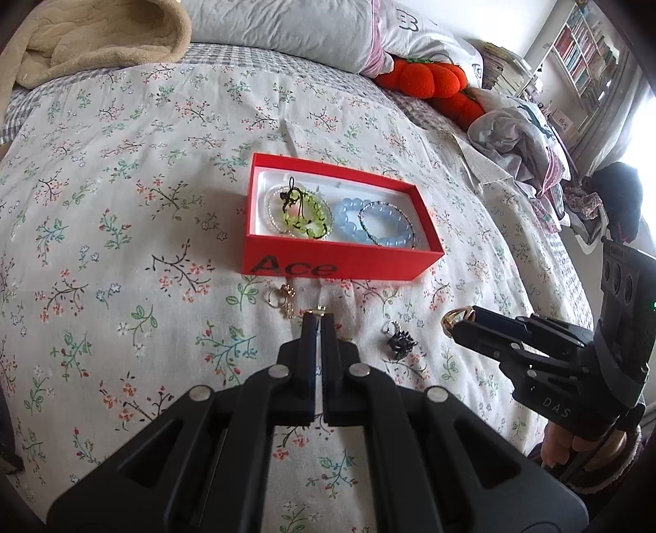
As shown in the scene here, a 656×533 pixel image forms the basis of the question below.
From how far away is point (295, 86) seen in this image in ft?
1.228

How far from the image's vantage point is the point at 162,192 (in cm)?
21.3

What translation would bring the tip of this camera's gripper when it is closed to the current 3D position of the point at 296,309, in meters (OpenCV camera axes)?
(-0.017, 0.008, 0.078)

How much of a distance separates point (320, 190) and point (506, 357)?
0.205 metres

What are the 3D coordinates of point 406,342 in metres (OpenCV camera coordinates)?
(0.079, 0.074, 0.204)

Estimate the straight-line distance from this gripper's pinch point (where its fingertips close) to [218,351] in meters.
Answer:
0.086

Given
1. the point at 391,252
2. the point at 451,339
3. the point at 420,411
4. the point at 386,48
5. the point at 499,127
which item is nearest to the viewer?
the point at 420,411

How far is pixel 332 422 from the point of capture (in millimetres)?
65

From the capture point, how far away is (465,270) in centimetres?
31.1

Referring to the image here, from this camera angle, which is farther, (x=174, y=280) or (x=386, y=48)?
(x=386, y=48)

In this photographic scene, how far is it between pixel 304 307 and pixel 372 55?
28.70 inches

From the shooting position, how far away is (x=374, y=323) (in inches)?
8.44

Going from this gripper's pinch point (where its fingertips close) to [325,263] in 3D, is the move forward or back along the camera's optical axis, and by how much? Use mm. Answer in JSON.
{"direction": "forward", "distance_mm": 73}

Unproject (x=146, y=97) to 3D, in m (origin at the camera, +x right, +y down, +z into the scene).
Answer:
(-0.276, -0.261, 0.277)

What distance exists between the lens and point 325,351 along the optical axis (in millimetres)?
90

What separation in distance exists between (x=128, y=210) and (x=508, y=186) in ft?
2.417

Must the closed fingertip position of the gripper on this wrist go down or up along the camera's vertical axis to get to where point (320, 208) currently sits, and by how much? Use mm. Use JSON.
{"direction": "up", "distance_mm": 79}

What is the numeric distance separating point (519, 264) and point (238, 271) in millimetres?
525

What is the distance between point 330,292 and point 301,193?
0.091 metres

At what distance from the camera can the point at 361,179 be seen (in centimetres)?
24.6

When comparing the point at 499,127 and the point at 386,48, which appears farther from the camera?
the point at 386,48

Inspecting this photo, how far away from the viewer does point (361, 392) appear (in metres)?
0.070

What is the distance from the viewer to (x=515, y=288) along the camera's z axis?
1.091 ft

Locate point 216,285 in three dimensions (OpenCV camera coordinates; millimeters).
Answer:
(-79, 21, 189)

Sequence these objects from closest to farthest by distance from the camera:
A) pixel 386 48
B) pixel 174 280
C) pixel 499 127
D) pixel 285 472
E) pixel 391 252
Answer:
pixel 285 472 < pixel 174 280 < pixel 391 252 < pixel 499 127 < pixel 386 48

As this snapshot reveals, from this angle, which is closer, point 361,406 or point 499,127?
point 361,406

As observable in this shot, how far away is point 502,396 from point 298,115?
51.1cm
